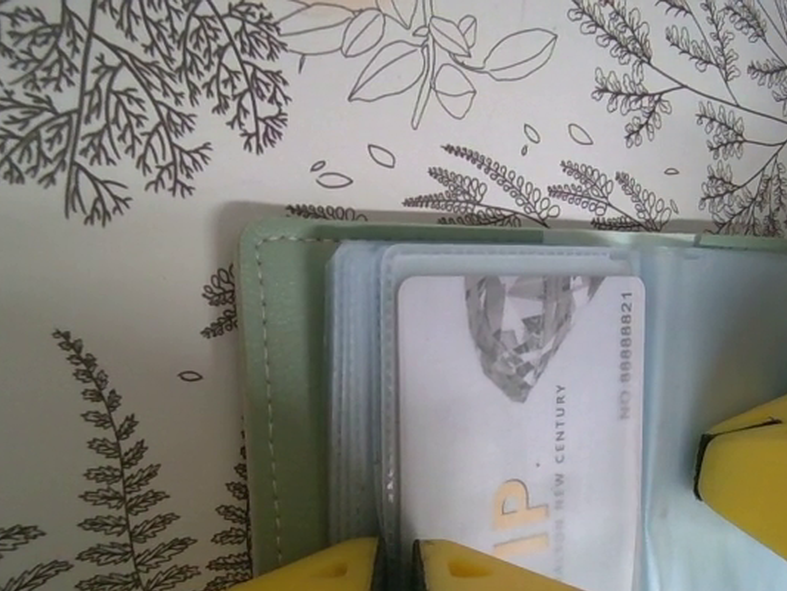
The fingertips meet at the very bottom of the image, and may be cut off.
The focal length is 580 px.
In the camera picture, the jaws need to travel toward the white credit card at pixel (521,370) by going up.
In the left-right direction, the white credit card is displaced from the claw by 0.02 m to the right.
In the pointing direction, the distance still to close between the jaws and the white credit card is 0.02 m.
